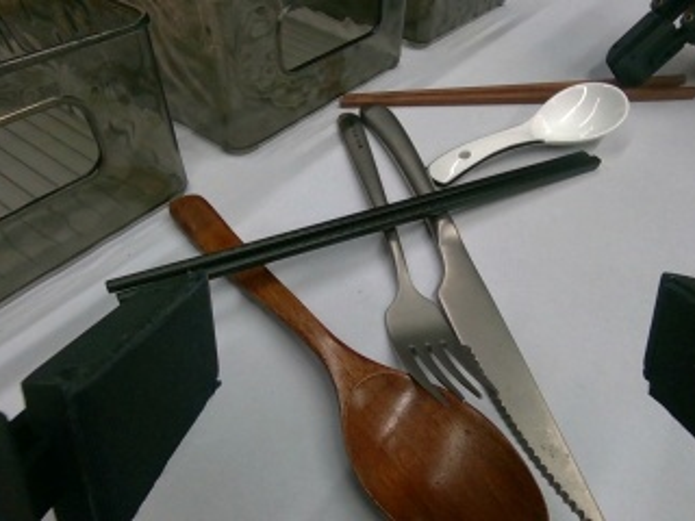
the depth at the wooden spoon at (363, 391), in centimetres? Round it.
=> 15 cm
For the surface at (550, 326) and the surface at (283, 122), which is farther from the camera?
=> the surface at (283, 122)
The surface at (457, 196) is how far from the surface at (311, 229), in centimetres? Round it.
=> 7 cm
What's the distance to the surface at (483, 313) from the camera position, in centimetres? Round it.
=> 18 cm
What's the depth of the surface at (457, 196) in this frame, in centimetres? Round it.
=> 21 cm
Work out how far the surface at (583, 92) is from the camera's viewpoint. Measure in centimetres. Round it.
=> 27 cm
